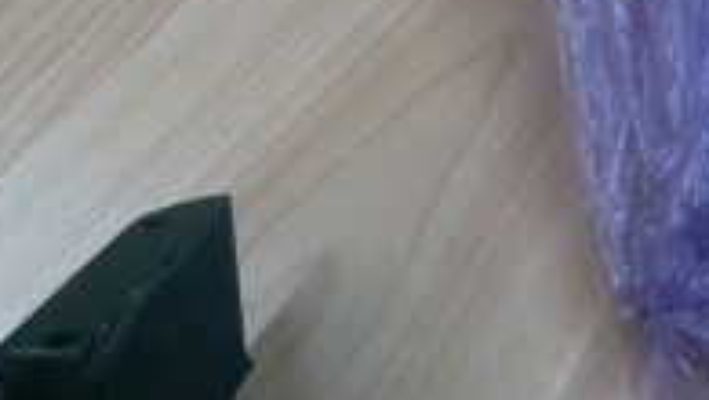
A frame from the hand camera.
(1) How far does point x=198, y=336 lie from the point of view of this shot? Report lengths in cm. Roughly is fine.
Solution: 8 centimeters
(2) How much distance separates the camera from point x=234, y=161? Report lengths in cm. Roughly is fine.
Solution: 12 centimeters
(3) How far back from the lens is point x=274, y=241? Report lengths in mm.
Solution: 118 millimeters
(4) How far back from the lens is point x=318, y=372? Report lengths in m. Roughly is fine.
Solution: 0.11 meters
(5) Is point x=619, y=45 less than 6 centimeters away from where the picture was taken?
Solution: no
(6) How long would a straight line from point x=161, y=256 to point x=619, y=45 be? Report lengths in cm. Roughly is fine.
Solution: 6 centimeters
